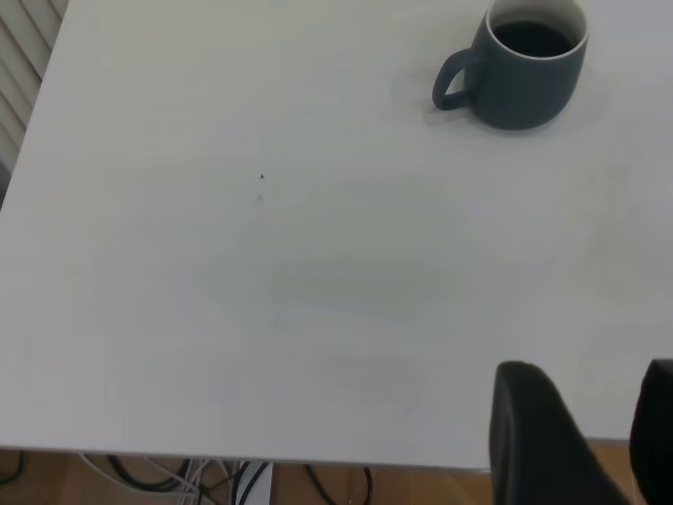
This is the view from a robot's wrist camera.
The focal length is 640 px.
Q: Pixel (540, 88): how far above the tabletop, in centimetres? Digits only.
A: 5.2
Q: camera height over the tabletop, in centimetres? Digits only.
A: 46.4
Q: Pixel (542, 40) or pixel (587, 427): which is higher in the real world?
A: pixel (542, 40)
